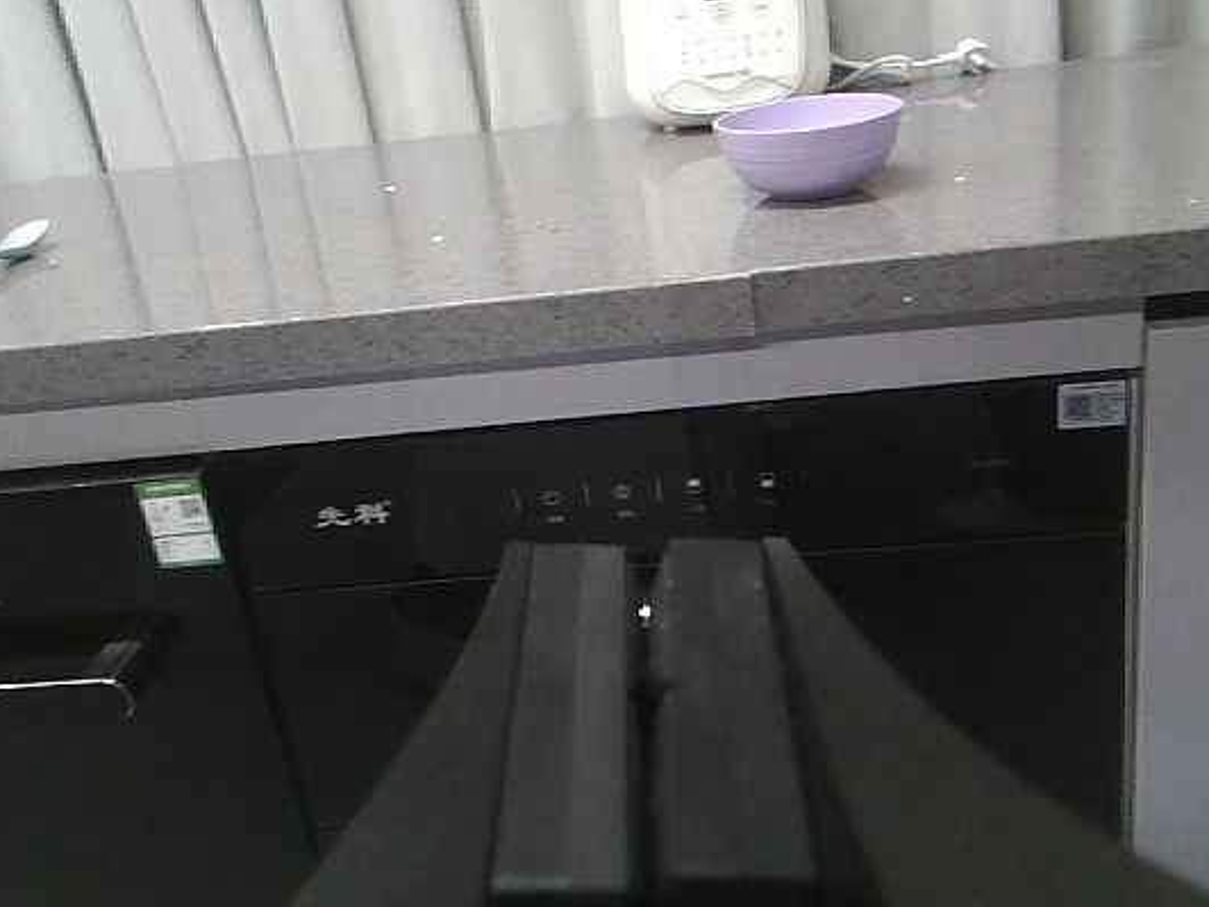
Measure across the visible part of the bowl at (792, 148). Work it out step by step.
True span ≈ 11.5 cm
Edges: (725, 154), (893, 140)
Apparent span = √((893 − 725)² + (154 − 140)²) = 169 px
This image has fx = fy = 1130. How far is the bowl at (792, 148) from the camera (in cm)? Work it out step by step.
Distance from the camera = focal length × true span ÷ apparent span = 1130 × 11.5 ÷ 169 = 76.9 cm
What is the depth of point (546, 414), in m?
0.720
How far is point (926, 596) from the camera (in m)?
0.744
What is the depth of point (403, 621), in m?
0.782
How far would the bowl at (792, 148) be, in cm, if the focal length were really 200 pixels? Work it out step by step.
Distance from the camera = focal length × true span ÷ apparent span = 200 × 11.5 ÷ 169 = 13.6 cm
